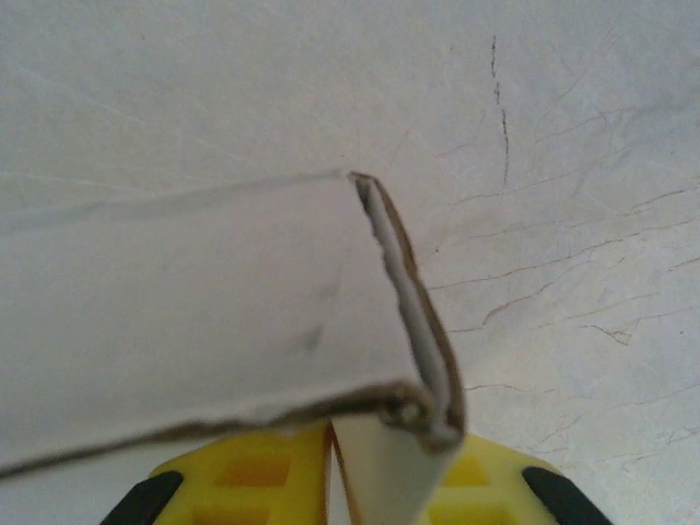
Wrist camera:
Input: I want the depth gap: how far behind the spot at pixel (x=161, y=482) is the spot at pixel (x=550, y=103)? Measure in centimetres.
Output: Approx. 7.7 cm.
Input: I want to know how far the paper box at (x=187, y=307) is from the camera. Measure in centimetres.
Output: Approx. 10.8 cm.
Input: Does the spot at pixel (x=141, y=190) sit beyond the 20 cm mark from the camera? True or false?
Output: False.
